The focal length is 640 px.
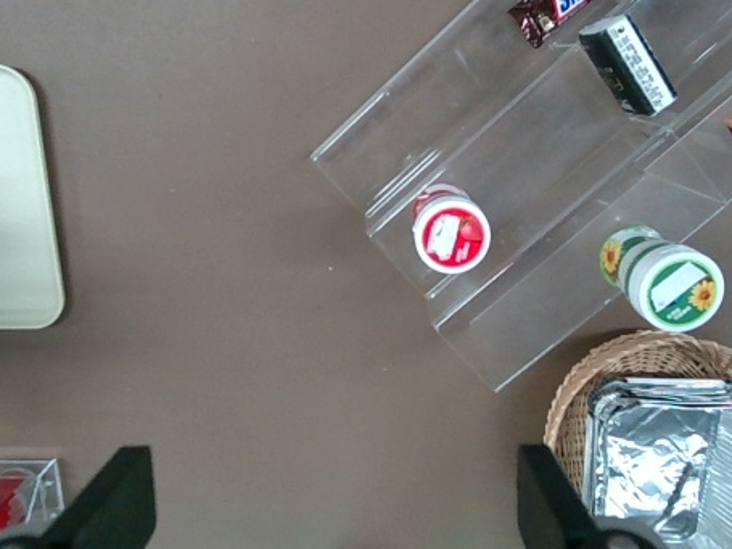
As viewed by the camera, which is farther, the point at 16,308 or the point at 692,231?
the point at 16,308

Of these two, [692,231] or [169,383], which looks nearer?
[692,231]

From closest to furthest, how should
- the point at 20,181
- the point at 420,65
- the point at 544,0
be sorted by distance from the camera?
the point at 544,0 < the point at 420,65 < the point at 20,181

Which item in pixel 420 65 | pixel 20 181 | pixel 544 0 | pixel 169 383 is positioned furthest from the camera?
pixel 169 383

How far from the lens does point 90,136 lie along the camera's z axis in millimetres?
587

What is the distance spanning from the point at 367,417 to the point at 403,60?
0.36 m

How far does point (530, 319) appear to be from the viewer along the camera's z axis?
1.807 ft

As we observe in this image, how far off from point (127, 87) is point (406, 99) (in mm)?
251

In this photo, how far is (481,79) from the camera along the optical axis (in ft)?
1.83

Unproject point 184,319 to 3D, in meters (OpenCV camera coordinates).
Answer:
(-0.180, 0.044, 0.641)

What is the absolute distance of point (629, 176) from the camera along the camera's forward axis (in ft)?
1.81

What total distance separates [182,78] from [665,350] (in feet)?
1.70

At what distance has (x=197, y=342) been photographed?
2.127ft

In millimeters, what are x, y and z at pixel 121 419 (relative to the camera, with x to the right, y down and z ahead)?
(-252, 149, 679)

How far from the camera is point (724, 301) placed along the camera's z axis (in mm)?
616

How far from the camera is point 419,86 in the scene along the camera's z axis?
55.9cm

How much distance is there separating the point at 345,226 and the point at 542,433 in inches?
12.24

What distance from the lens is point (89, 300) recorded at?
63.8cm

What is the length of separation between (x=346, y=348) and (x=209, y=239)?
0.563 ft

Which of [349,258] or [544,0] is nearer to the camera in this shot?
[544,0]

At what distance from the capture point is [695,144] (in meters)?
0.51

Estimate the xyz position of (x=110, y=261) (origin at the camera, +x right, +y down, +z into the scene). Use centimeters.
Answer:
(-24.7, -1.3, 62.5)

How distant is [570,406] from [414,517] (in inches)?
8.27
